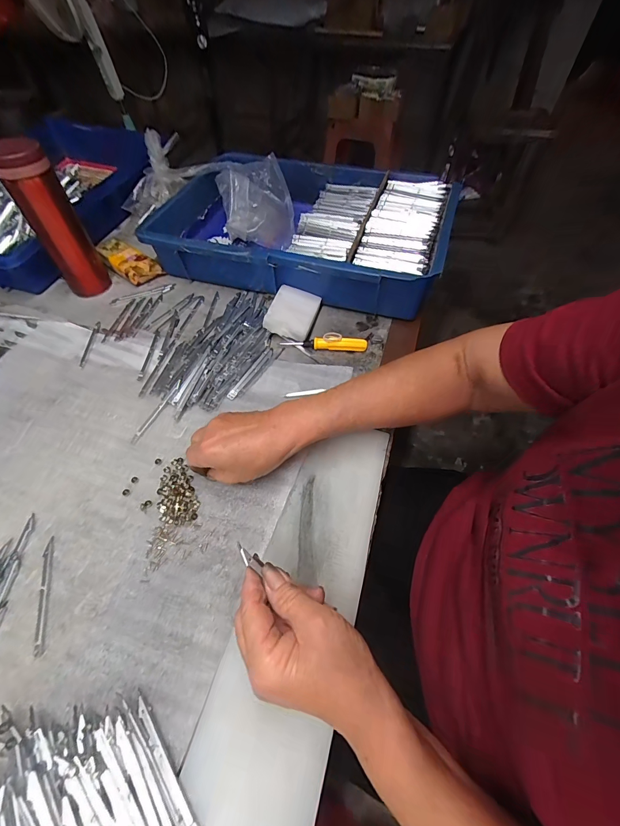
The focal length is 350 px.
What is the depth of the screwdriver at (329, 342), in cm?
46.1
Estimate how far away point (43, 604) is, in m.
0.30
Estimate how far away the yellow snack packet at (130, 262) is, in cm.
55.8
